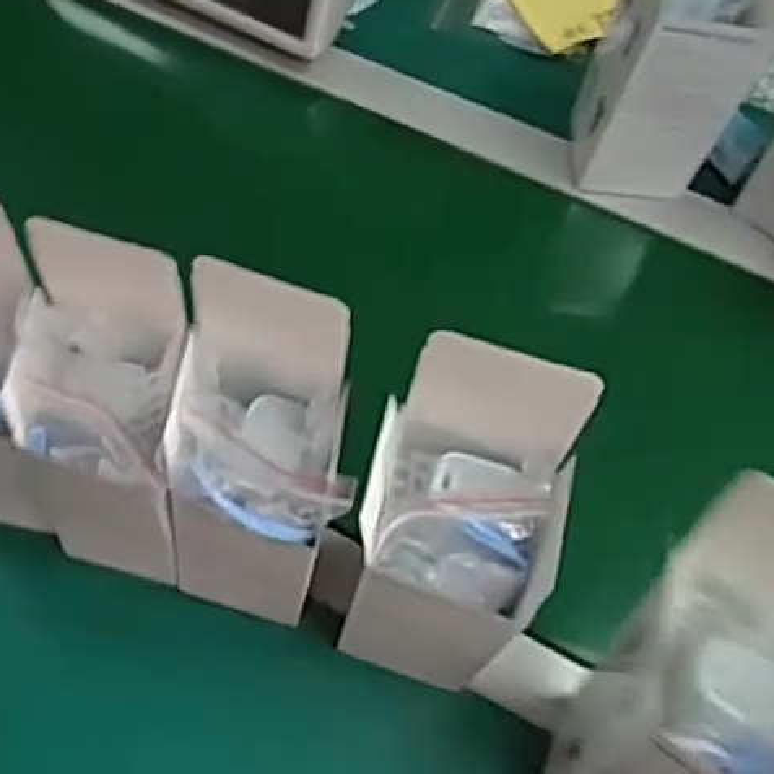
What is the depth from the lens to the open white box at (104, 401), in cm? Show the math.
Opposite edges: (102, 234), (88, 564)
Physical size parallel to the image plane ≈ 17.0 cm
Apparent size = √((102 − 88)² + (564 − 234)²) = 330 px
Focal length ≈ 1010 px
Distance = focal length × physical size / apparent size = 1010 × 17.0 / 330 = 52.0 cm
